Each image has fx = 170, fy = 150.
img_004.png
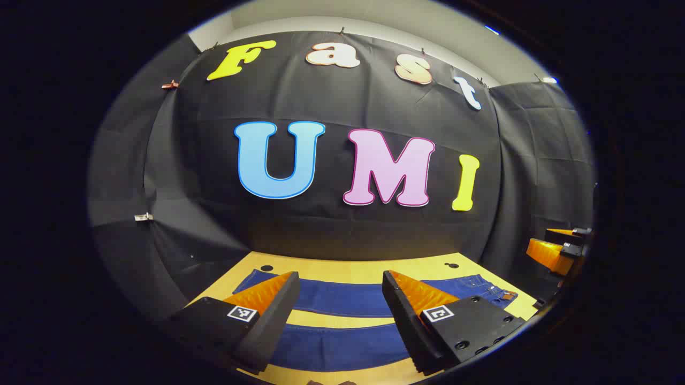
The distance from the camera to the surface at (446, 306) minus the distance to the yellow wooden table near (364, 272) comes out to -62.0 cm.
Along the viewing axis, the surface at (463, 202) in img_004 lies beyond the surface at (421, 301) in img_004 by 69.8 cm.
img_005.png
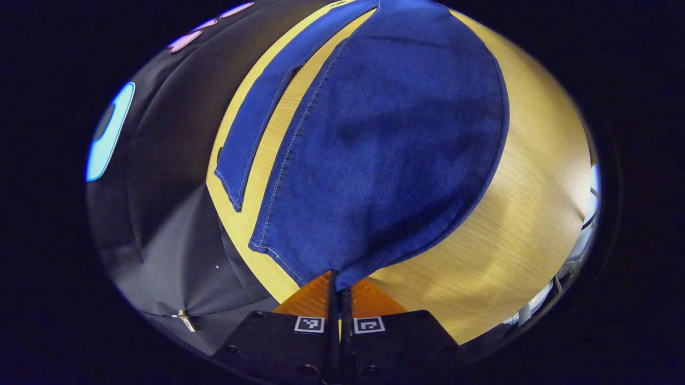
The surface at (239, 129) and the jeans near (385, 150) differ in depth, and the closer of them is the jeans near (385, 150).
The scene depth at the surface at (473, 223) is 8.9 cm.
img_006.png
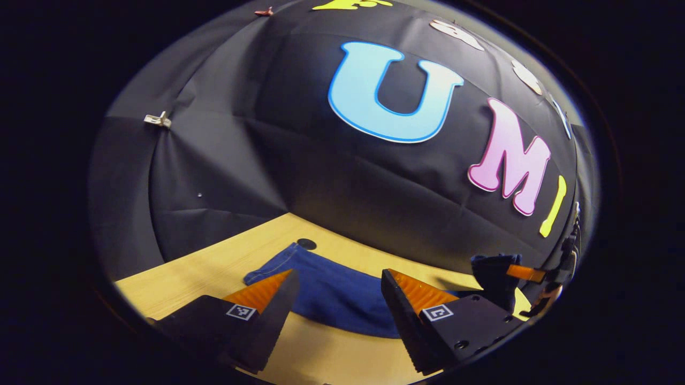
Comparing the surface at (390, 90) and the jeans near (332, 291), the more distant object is the surface at (390, 90).
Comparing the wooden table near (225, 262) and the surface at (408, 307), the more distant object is the wooden table near (225, 262).
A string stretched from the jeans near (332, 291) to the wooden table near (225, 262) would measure 22.7 cm.
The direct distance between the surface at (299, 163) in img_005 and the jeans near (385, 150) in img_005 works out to 9.5 cm.
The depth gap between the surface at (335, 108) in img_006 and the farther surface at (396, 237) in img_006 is 9.2 cm.
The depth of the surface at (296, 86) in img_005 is 19.8 cm.
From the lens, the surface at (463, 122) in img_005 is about 8.1 cm away.
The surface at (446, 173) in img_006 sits 36.7 cm from the camera.
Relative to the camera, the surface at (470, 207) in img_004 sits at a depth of 78.7 cm.
